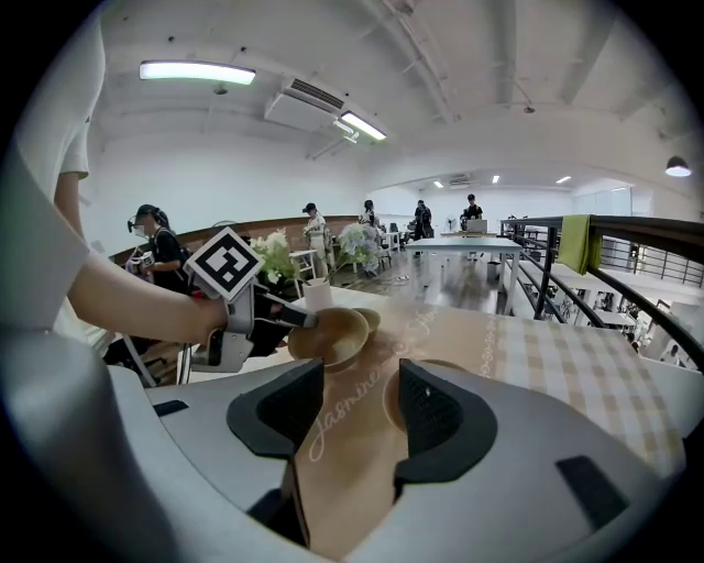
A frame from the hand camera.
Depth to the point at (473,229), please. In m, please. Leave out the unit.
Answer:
2.666
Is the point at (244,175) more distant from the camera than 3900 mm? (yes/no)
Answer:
no
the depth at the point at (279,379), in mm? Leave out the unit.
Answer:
62
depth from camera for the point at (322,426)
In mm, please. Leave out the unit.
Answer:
172
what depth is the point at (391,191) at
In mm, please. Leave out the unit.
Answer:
4289
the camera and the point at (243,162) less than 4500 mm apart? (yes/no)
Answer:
yes
